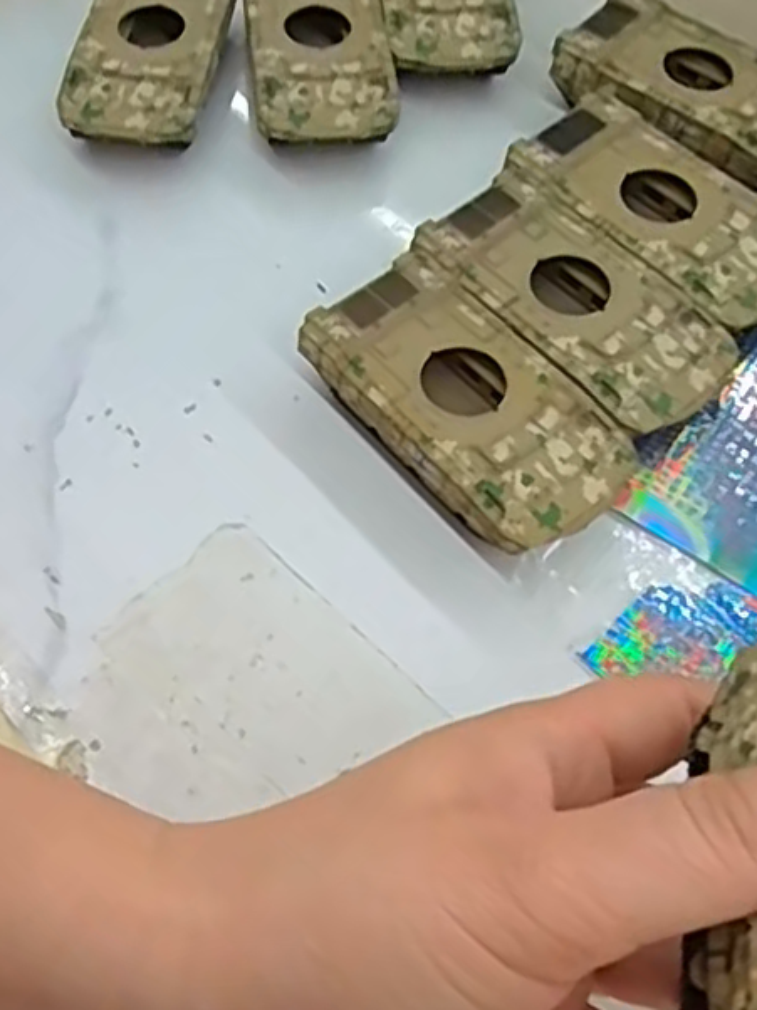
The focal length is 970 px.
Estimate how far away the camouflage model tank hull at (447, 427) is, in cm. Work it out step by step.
Edges: (346, 297), (592, 521)
Actual size ≈ 9.8 cm
Size in pixels = √((592 − 346)² + (521 − 297)²) = 333 px
Distance = focal length × actual size / size in pixels = 970 × 9.8 / 333 = 28.5 cm
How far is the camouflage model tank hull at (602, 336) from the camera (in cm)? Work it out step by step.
Edges: (462, 205), (705, 405)
Actual size ≈ 9.9 cm
Size in pixels = √((705 − 462)² + (405 − 205)²) = 315 px
Distance = focal length × actual size / size in pixels = 970 × 9.9 / 315 = 30.5 cm
